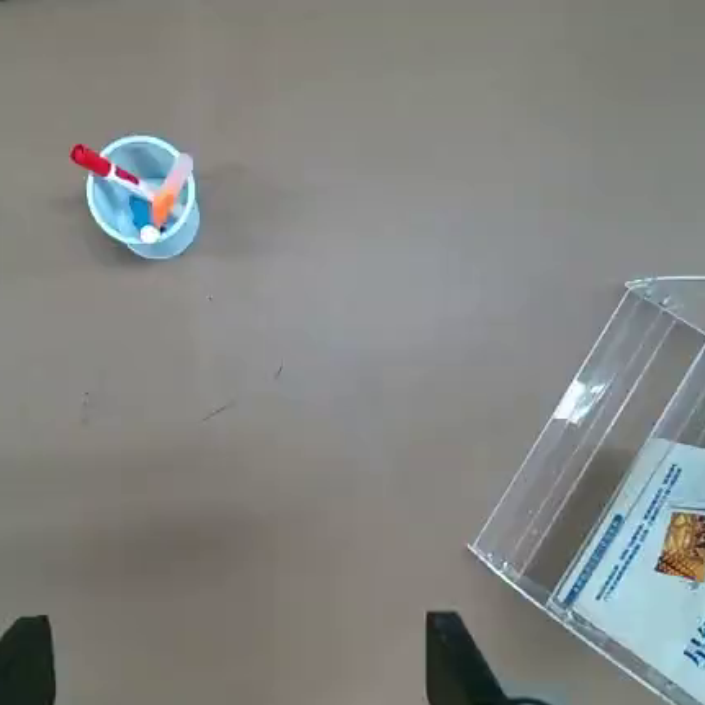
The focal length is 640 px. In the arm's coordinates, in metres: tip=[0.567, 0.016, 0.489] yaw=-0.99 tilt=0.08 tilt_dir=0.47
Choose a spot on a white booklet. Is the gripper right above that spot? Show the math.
White booklet: pixel (704, 565)
Going straight down, the gripper lands at: (269, 431)
Gap right in the picture ≈ 0.322 m
Gap up in the picture ≈ -0.084 m
Picture right, in the arm's axes = (cos(yaw), sin(yaw)) = (cos(-0.99), sin(-0.99)) = (0.549, -0.836)
Picture up, in the arm's axes = (-sin(yaw), cos(yaw)) = (0.836, 0.549)
Move = gap right × picture right + gap up × picture up = 0.322 × (0.549, -0.836) + (-0.084) × (0.836, 0.549) = (0.107, -0.315) m
Goal = tip + move = (0.567, 0.016) + (0.107, -0.315) = (0.674, -0.299) m
Length of the move = √(0.107² + (-0.315)²) = 0.333 m
Lined up (within 0.02 m)? 0.333 ≥ 0.02, so no
